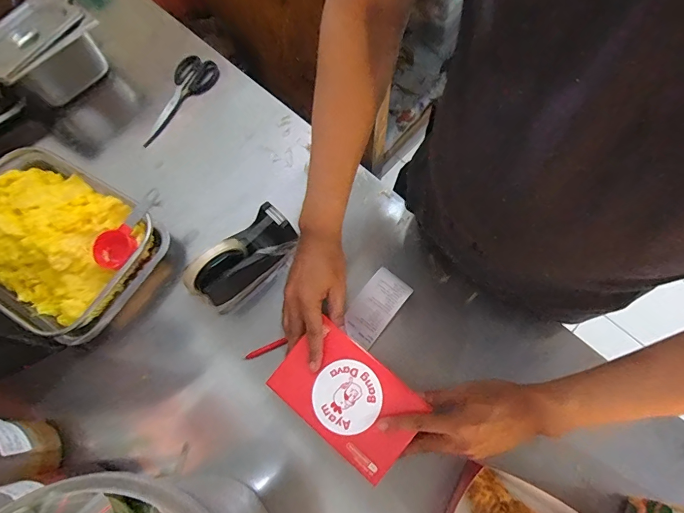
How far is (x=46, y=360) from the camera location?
53.4cm

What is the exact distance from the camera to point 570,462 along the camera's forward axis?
492mm

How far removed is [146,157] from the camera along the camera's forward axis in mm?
676

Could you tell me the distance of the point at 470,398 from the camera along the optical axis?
1.446 feet

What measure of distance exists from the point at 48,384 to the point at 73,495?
13.09 inches

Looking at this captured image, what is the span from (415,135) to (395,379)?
1.207 m

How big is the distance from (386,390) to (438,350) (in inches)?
5.30

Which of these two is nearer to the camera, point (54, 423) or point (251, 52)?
point (54, 423)

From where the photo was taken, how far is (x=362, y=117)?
432 mm

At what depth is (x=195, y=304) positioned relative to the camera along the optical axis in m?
0.701

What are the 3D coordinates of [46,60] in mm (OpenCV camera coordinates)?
(-476, -316, 646)

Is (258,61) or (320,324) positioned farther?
(258,61)

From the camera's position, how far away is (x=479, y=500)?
1.486 feet

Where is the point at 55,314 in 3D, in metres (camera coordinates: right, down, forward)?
(-0.396, 0.080, 0.556)

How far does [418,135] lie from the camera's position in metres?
1.492

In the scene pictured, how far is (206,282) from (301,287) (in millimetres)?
140

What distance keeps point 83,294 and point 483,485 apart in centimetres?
58.2

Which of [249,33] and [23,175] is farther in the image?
[249,33]

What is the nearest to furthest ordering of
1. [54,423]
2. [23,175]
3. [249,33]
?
[54,423] → [23,175] → [249,33]

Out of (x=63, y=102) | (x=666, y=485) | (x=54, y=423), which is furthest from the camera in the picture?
(x=63, y=102)

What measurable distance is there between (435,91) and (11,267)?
1.365m

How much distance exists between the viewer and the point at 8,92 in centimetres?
68.1

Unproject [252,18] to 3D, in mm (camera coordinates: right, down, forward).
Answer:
(-276, -742, 1237)
